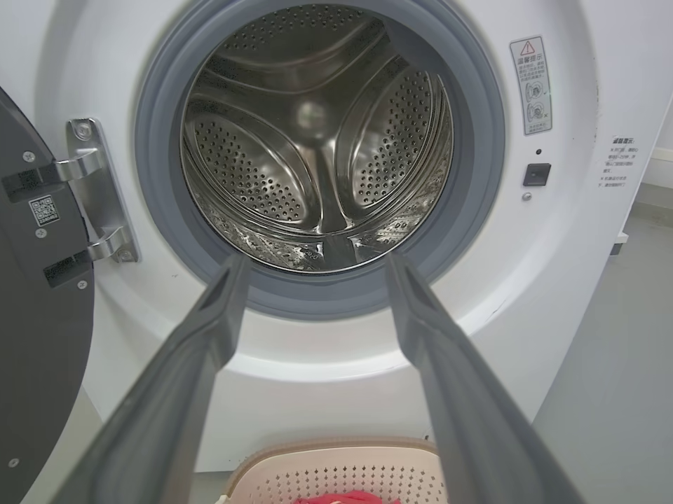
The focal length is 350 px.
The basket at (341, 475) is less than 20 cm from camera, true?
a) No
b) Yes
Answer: a
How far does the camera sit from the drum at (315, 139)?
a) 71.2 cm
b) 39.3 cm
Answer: a
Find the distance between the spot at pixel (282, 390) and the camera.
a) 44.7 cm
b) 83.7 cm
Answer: a
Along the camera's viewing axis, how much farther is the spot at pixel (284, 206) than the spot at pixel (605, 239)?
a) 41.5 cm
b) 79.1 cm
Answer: a
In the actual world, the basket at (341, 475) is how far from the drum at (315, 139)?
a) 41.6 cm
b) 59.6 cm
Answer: b
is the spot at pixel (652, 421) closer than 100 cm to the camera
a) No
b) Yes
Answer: b
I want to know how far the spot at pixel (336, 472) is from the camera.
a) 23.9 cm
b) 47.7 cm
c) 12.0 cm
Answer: b
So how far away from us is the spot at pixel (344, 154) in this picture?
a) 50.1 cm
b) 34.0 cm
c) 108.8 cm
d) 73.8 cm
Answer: d
